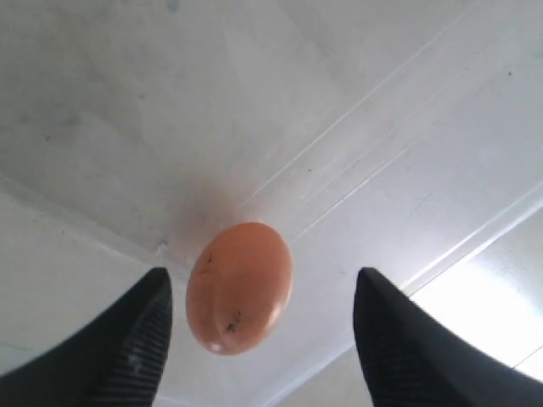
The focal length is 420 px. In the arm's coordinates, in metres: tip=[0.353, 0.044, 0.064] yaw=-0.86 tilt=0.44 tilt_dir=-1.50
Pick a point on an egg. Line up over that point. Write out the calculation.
Egg: pixel (241, 287)
Where the gripper would land: (210, 173)
Offset right in the image ≈ 0.001 m
Offset up in the image ≈ -0.030 m
Image right, in the arm's axes = (cos(yaw), sin(yaw)) = (cos(-0.86), sin(-0.86)) = (0.652, -0.758)
Image up, in the arm's axes = (-sin(yaw), cos(yaw)) = (0.758, 0.652)
Move = offset right × image right + offset up × image up = 0.001 × (0.652, -0.758) + (-0.030) × (0.758, 0.652) = (-0.022, -0.020) m
Goal = tip + move = (0.353, 0.044) + (-0.022, -0.020) = (0.331, 0.024) m
Length of the move = √((-0.022)² + (-0.020)²) = 0.030 m
Lined up already (within 0.02 m)? 0.030 ≥ 0.02, so no
